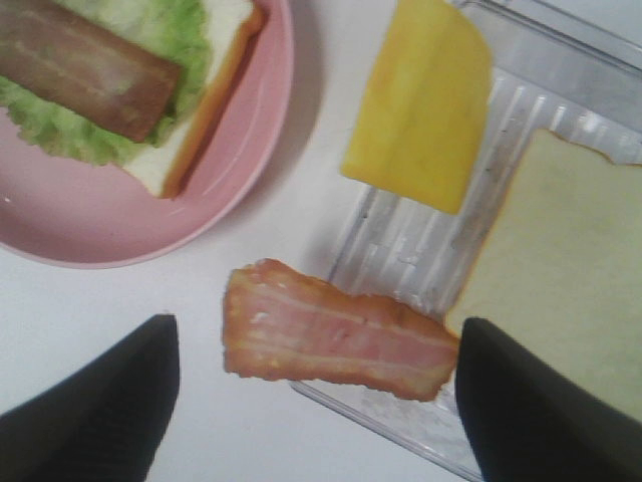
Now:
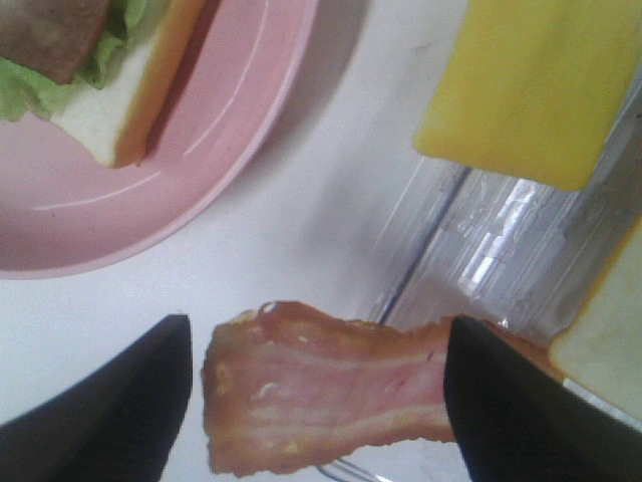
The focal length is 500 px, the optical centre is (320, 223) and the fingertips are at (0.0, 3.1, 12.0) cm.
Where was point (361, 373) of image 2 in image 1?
[317, 315]
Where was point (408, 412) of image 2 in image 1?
[353, 362]
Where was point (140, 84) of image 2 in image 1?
[182, 145]
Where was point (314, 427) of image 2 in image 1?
[288, 350]
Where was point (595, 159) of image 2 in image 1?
[460, 195]
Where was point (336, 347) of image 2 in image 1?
[301, 293]
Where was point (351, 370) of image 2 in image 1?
[311, 311]
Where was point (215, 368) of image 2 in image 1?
[230, 297]
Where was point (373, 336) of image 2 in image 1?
[324, 290]
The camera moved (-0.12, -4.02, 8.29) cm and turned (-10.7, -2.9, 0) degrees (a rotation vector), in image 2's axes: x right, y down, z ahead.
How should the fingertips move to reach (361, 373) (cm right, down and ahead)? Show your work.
Same point in image 1: (317, 315)
Lens distortion: small
Corrected for the turn = (317, 315) rotated by (10.7, 2.9, 0) degrees = (342, 221)
Disparity in y = 221 - 373 = -152 px
Pixels from centre = 221 - 223 = -2 px
Depth = (focal length · move down - pixels from centre · move ahead) / disparity = (500 · (-4.02) - (-2) · 8.29) / (-152) = (-2010 - (-16.58)) / (-152) = -1993.42 / (-152) = 13.1 cm
Right of the camera = (x - centre x) · depth / focal length = (361 - 320) · 13.1 / 500 = 1.1 cm
Down from the camera = (y - centre y) · depth / focal length = (373 - 223) · 13.1 / 500 = 3.9 cm
Offset = (right, down, depth) - fingertips = (1.1, 3.9, 13.1) - (0.0, 3.1, 12.0) = (1.1, 0.8, 1.1) cm
If I closed now, would that point be between the fingertips? maybe
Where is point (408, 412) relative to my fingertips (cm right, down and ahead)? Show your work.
Same point in image 1: (353, 362)
Lens distortion: small
Corrected for the turn = (353, 362) rotated by (10.7, 2.9, 0) degrees = (377, 266)
Disparity in y = 266 - 412 = -146 px
Pixels from centre = 266 - 223 = 43 px
Depth = (focal length · move down - pixels from centre · move ahead) / disparity = (500 · (-4.02) - 43 · 8.29) / (-146) = (-2010 - 356.47) / (-146) = -2366.47 / (-146) = 16.2 cm
Right of the camera = (x - centre x) · depth / focal length = (408 - 320) · 16.2 / 500 = 2.9 cm
Down from the camera = (y - centre y) · depth / focal length = (412 - 223) · 16.2 / 500 = 6.1 cm
Offset = (right, down, depth) - fingertips = (2.9, 6.1, 16.2) - (0.0, 3.1, 12.0) = (2.9, 3.0, 4.2) cm
If I closed now, would that point be between the fingertips? no
